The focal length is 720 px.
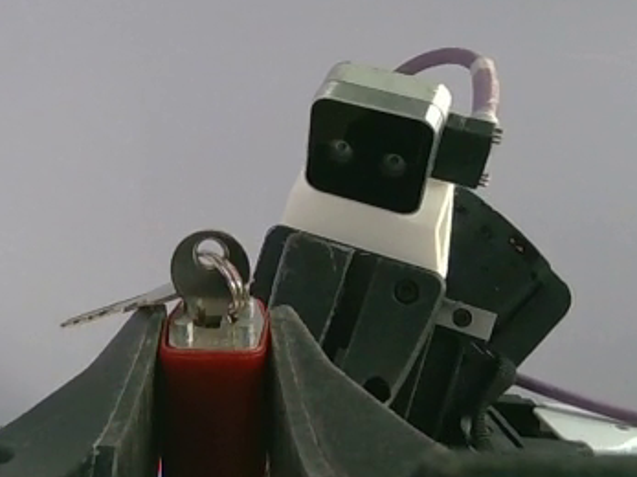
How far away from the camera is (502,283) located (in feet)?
0.983

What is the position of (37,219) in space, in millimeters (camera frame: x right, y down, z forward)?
(-252, -17, 616)

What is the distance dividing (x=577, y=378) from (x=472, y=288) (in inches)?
17.79

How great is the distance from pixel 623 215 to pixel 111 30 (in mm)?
483

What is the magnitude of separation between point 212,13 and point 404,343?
0.468 meters

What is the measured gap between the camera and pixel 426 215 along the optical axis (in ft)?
0.769

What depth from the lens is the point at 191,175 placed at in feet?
2.053

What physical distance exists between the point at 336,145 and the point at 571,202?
0.491 metres

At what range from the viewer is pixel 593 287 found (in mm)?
681

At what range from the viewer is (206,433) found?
0.118 metres

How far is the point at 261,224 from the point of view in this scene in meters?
0.641

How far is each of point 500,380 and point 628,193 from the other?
0.439 meters

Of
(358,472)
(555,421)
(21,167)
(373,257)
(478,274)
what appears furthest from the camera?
(21,167)

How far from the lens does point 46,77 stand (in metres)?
0.596

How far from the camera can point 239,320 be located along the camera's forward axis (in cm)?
12.3

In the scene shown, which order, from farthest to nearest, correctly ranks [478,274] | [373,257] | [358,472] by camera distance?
[478,274], [373,257], [358,472]

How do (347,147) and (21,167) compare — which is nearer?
(347,147)

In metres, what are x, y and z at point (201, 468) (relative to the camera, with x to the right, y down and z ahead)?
(-0.020, 0.039, 0.121)

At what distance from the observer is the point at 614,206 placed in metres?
0.672

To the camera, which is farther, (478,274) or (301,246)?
(478,274)

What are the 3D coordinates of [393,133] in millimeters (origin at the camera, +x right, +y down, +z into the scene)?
(22, -32, 221)

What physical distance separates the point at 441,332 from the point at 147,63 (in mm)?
453

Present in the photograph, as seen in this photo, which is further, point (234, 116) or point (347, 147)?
point (234, 116)
